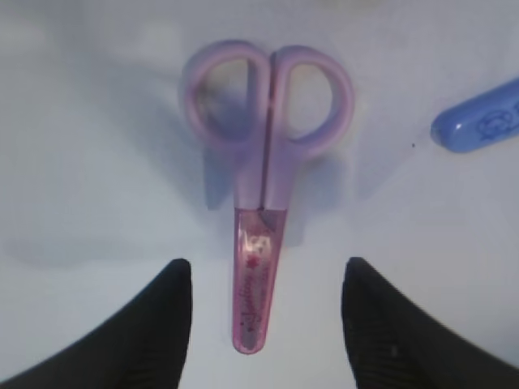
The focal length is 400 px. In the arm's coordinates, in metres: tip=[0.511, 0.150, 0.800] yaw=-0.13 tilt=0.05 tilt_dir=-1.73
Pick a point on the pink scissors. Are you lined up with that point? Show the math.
Pink scissors: pixel (268, 158)
Spot straight below the gripper: (267, 243)
Gap right in the picture ~ 0.000 m
Gap up in the picture ~ 0.032 m
Picture right, in the arm's axes = (cos(yaw), sin(yaw)) = (cos(-0.13), sin(-0.13)) = (0.992, -0.130)
Picture up, in the arm's axes = (-sin(yaw), cos(yaw)) = (0.130, 0.992)
Move = gap right * picture right + gap up * picture up = 0.000 * (0.992, -0.130) + 0.032 * (0.130, 0.992) = (0.004, 0.032) m
Target = tip + move = (0.511, 0.150) + (0.004, 0.032) = (0.515, 0.182) m
Length of the move = sqrt(0.004**2 + 0.032**2) = 0.032 m
Lined up (within 0.02 m)? 0.032 >= 0.02, so no
